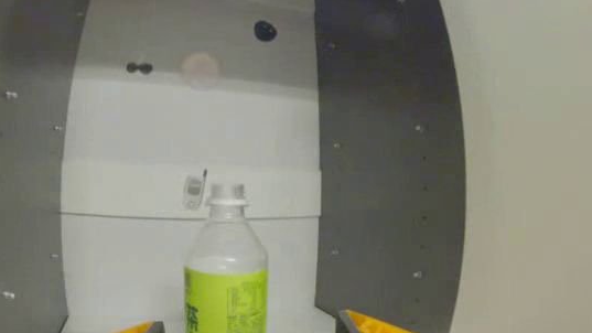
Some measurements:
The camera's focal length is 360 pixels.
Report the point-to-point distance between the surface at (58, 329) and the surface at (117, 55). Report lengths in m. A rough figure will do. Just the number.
0.41
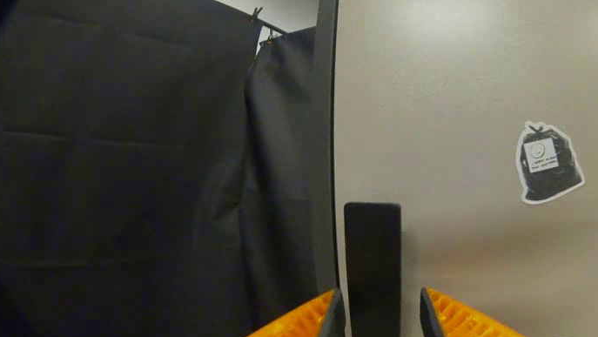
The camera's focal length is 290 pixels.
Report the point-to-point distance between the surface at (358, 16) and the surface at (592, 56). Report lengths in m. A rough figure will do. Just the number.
0.19
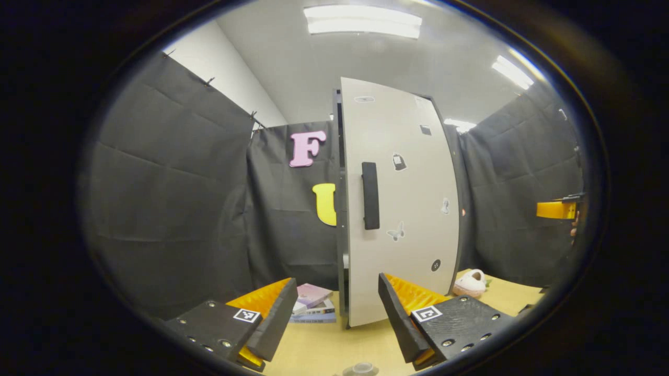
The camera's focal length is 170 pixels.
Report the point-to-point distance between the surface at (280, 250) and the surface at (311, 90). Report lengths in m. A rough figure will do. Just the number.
2.66
